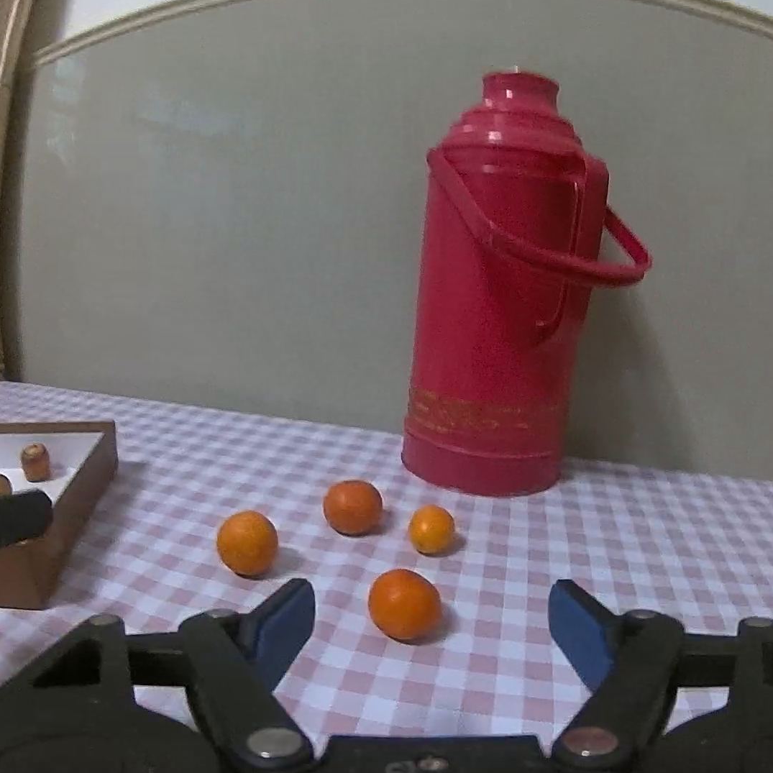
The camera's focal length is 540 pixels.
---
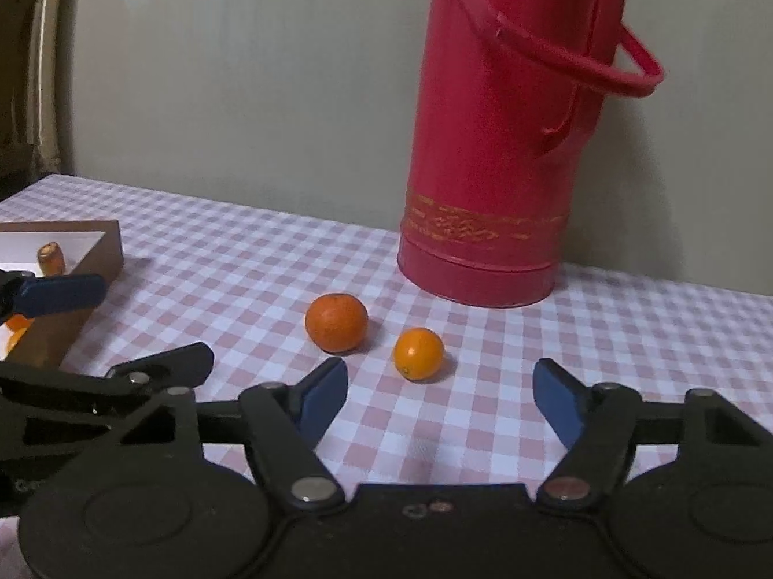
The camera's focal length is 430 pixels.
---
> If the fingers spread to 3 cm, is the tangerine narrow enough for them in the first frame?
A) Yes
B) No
B)
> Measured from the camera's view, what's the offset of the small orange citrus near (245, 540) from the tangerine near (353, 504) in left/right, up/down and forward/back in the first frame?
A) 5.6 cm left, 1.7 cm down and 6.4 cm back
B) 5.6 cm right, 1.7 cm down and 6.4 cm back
A)
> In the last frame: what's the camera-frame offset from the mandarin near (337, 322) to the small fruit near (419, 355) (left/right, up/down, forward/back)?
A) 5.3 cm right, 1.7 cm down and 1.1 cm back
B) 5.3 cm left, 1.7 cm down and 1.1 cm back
A)
